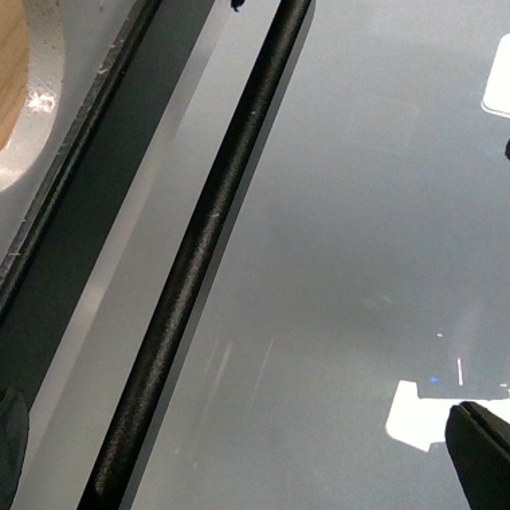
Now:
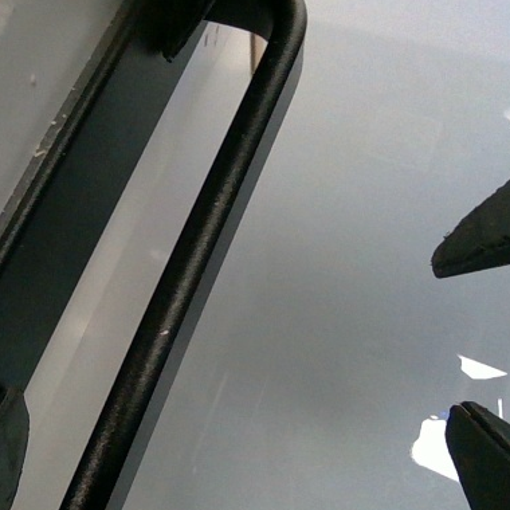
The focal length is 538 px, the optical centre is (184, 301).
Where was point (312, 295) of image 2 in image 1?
[159, 202]
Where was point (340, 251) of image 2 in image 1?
[185, 164]
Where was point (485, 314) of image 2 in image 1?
[301, 210]
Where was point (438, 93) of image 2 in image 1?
hidden
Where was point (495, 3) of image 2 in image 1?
out of view
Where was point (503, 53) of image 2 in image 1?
out of view
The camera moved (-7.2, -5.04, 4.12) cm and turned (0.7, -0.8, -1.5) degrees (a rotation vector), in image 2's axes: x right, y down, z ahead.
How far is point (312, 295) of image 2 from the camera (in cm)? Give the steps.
Same point in image 1: (159, 202)
Lens distortion: small
Without the rotation = (159, 202) rotated by (-0.7, 0.8, 1.5) degrees = (169, 208)
Disparity in x = 169 - 312 = -143 px
Pixels from centre = 169 - 184 = -15 px
Depth = (focal length * move right - pixels from centre * move ahead) / disparity = (538 * (-7.2) - (-15) * 4.12) / (-143) = (-3873.6 - (-61.8)) / (-143) = -3811.8 / (-143) = 26.7 cm
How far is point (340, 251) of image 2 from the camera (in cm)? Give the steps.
Same point in image 1: (185, 164)
Lens distortion: small
Without the rotation = (185, 164) rotated by (-0.7, 0.8, 1.5) degrees = (196, 171)
Disparity in x = 196 - 340 = -144 px
Pixels from centre = 196 - 184 = 12 px
Depth = (focal length * move right - pixels from centre * move ahead) / disparity = (538 * (-7.2) - 12 * 4.12) / (-144) = (-3873.6 - 49.44) / (-144) = -3923.04 / (-144) = 27.2 cm
